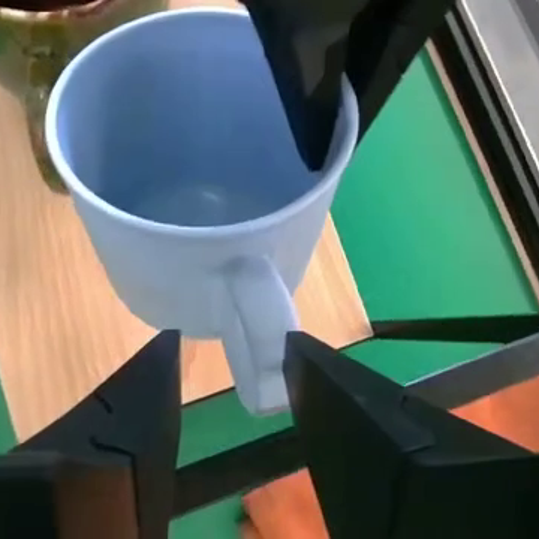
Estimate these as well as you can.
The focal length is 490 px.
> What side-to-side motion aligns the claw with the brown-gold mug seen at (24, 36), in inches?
2.7 in to the left
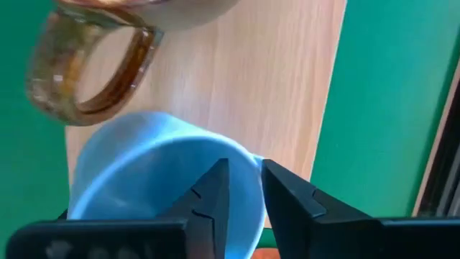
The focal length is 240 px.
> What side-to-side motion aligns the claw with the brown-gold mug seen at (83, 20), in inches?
2.1 in to the left
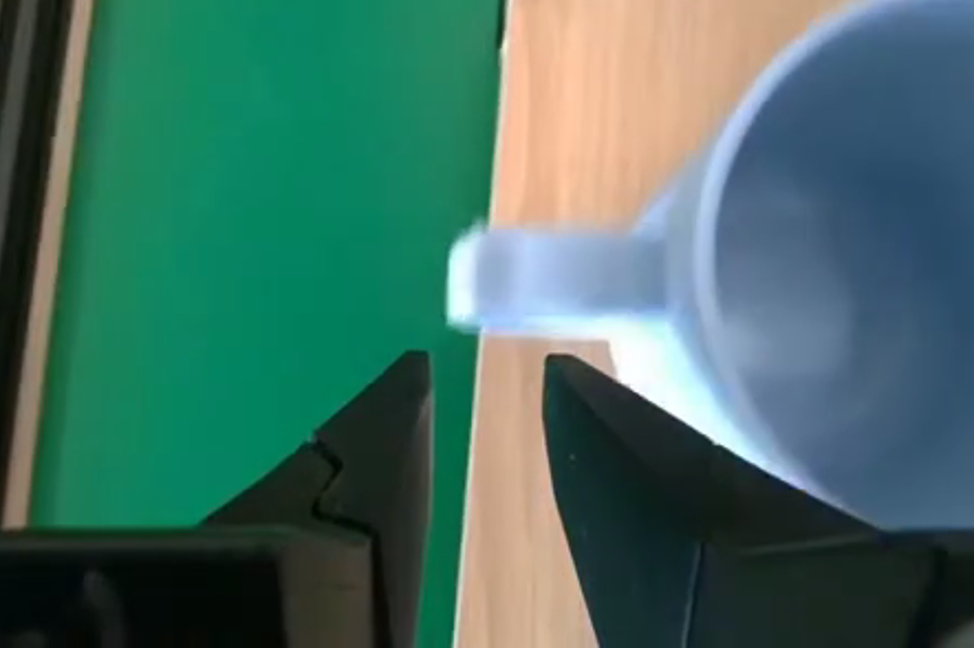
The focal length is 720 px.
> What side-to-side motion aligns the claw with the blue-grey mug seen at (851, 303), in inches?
3.5 in to the right
